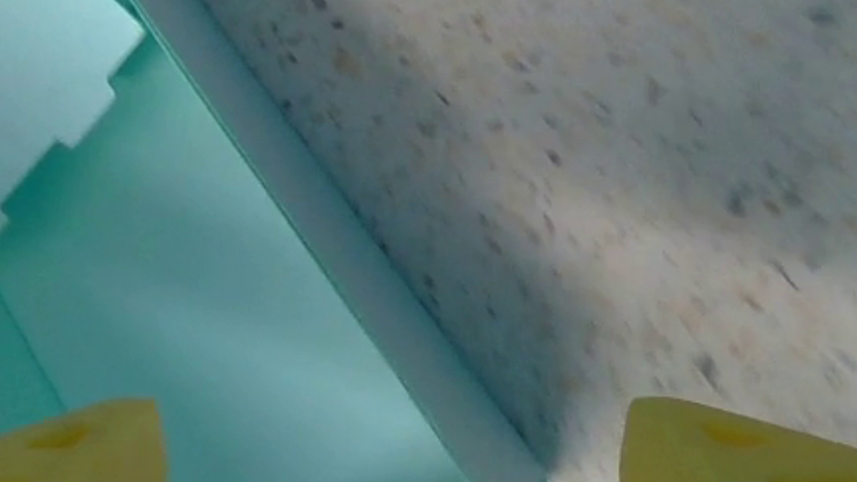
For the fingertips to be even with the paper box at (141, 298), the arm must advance 9.0 cm.
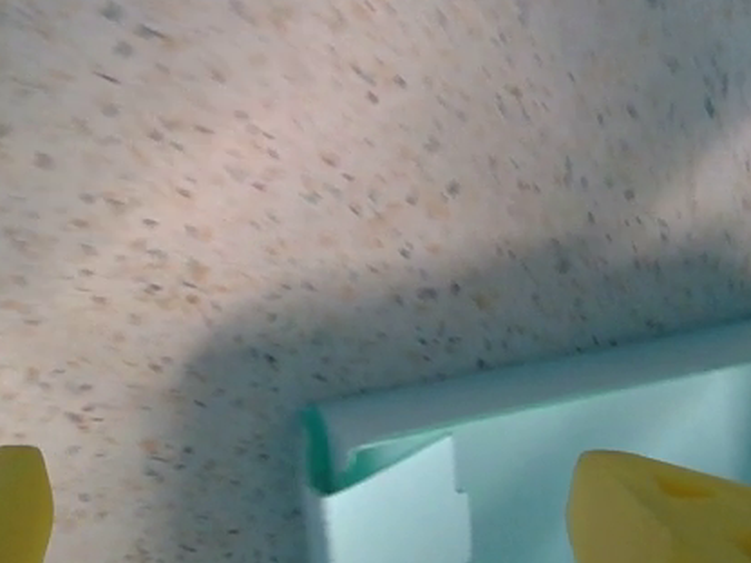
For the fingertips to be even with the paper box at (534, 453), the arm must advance 7.9 cm.
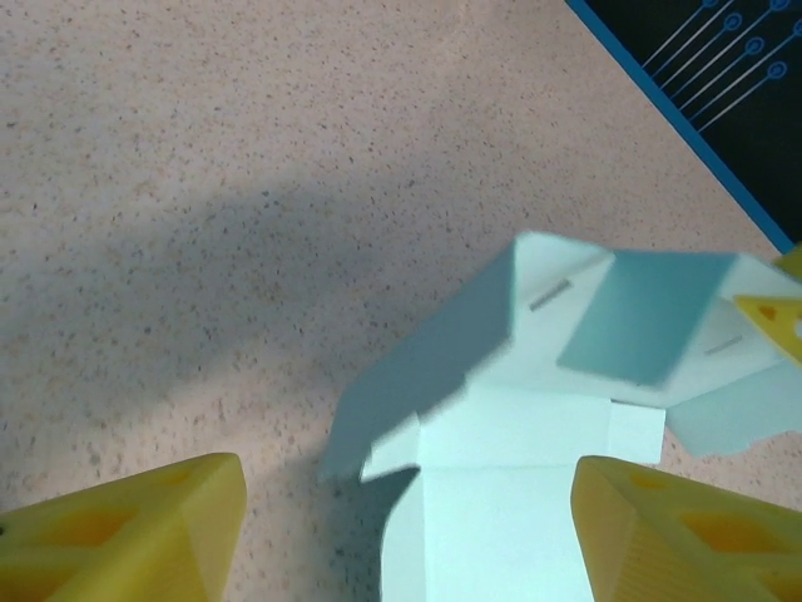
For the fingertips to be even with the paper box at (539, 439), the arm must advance 13.9 cm.
